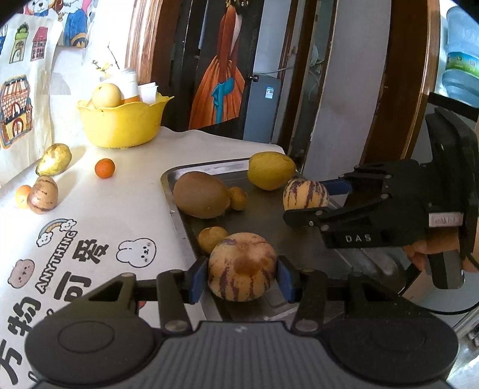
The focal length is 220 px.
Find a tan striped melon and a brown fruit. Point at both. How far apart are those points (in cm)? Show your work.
Tan striped melon: pixel (301, 193), depth ~ 22.5 cm
Brown fruit: pixel (242, 264), depth ~ 13.5 cm
Difference across the image ~ 8.0 cm
Depth difference = 22.5 - 13.5 = 9.0 cm
Straight-line distance = sqrt(difference across the image**2 + depth difference**2) = sqrt(8.0**2 + 9.0**2) = 12.0 cm
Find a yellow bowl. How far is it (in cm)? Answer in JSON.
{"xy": [130, 124], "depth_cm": 35.3}
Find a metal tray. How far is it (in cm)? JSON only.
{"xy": [262, 217], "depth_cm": 26.5}
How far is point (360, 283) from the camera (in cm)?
8.2
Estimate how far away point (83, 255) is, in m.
0.170
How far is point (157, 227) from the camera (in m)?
0.227
